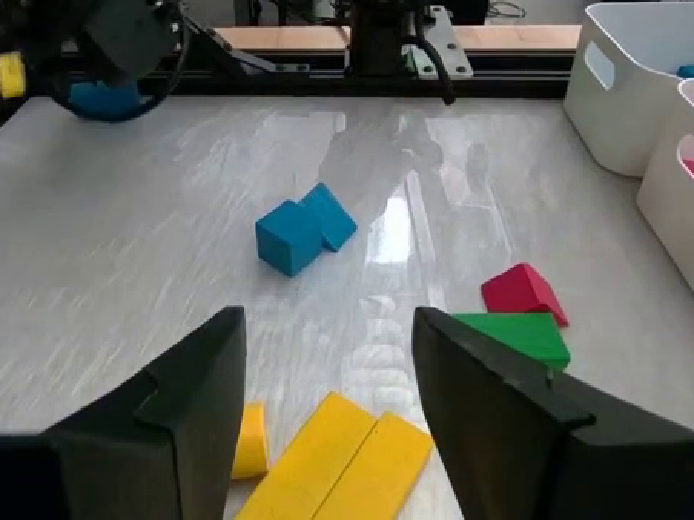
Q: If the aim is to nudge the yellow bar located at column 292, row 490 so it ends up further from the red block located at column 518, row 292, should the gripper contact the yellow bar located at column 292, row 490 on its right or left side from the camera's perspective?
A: right
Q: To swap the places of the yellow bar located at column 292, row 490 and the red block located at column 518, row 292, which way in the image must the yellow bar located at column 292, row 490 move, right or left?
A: right
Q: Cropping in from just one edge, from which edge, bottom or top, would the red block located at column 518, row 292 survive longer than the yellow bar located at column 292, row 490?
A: bottom
